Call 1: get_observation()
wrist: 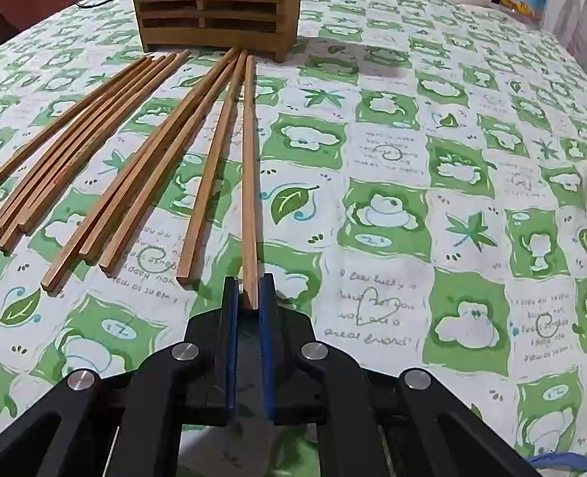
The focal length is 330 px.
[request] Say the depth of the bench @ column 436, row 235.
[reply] 14.8 centimeters.
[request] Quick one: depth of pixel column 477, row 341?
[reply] Approximately 11.8 centimeters.
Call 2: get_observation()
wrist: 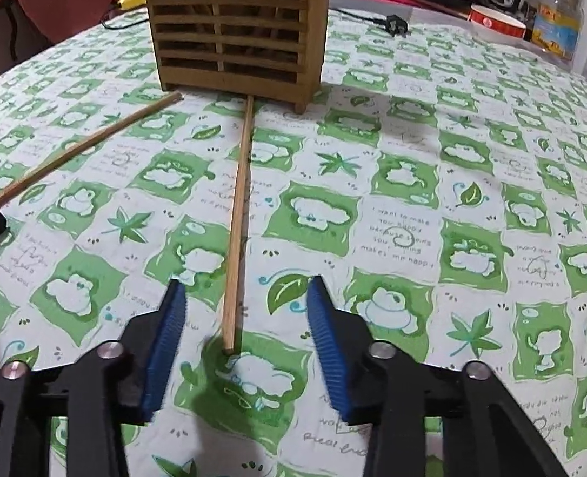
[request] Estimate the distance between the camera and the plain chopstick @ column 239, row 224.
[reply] 16.9 centimeters.
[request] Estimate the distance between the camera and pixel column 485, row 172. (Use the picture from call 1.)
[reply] Depth: 17.5 centimeters.
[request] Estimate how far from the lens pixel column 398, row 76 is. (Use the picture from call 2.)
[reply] It's 30.2 centimeters away.
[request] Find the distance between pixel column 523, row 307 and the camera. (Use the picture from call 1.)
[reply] That's 12.8 centimeters.
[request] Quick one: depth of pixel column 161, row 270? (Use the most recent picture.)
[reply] It's roughly 15.3 centimeters from the lens.
